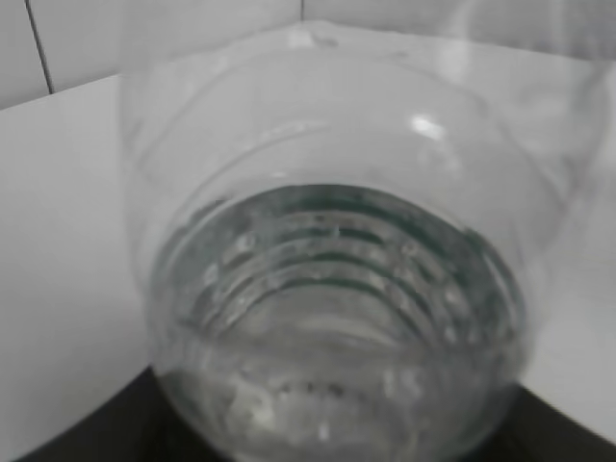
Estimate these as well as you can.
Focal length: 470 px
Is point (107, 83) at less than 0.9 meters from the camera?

Yep

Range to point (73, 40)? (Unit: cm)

Approx. 39 centimeters

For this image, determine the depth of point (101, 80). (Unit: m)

Approx. 0.40 meters

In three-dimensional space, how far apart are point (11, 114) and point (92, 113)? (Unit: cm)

Approx. 5 centimeters

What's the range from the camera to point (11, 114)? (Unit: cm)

Approx. 34 centimeters

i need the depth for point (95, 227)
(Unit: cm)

Approx. 22 centimeters

